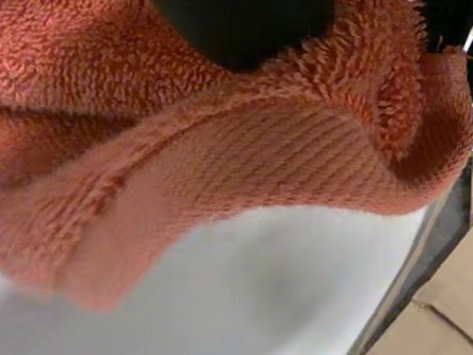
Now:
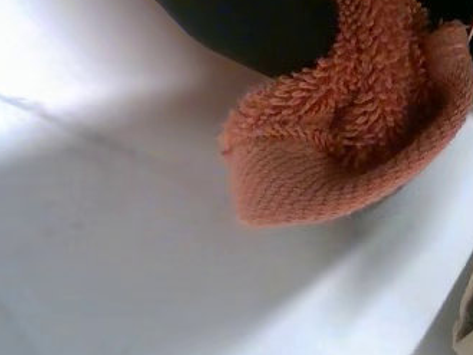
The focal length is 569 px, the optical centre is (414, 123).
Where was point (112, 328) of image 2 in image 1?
out of view
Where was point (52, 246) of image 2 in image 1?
[42, 328]
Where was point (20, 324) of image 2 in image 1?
out of view
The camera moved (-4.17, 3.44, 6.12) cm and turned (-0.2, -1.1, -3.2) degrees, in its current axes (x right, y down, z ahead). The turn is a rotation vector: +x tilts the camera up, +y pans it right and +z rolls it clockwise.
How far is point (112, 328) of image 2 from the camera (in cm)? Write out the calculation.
Match in image 1: out of view, so can't triangulate
Depth by eye ~ 14.4 cm
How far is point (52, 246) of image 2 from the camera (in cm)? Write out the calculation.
Match in image 1: (42, 328)
Lens distortion: too large to triangulate
Depth by eye ~ 14.4 cm
